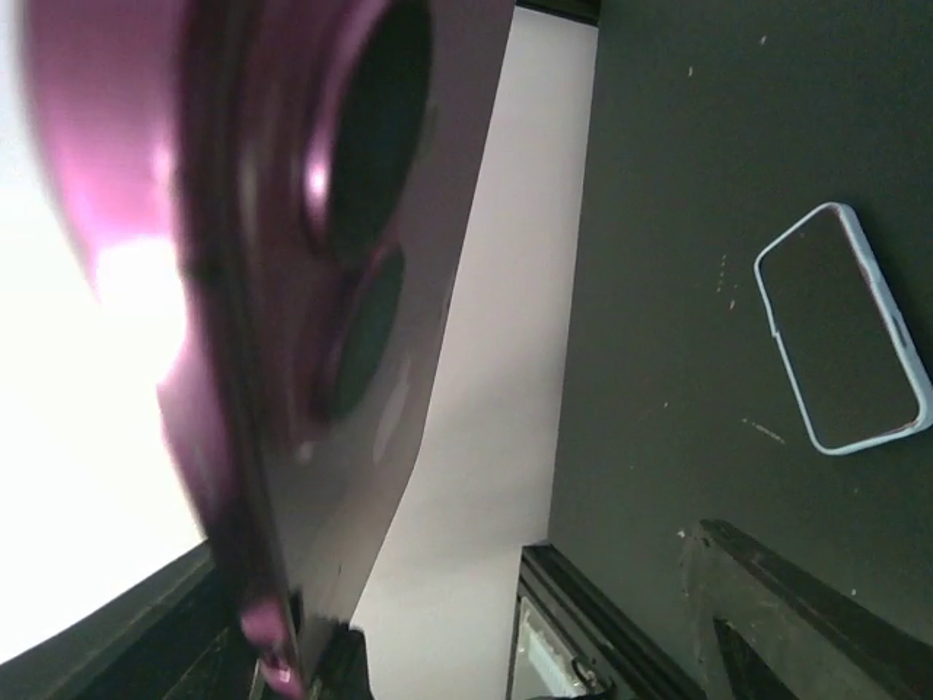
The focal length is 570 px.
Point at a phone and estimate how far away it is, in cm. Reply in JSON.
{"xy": [856, 375], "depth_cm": 33.8}
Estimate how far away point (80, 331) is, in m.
0.627
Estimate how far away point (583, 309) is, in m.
0.688
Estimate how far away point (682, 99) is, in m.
0.530
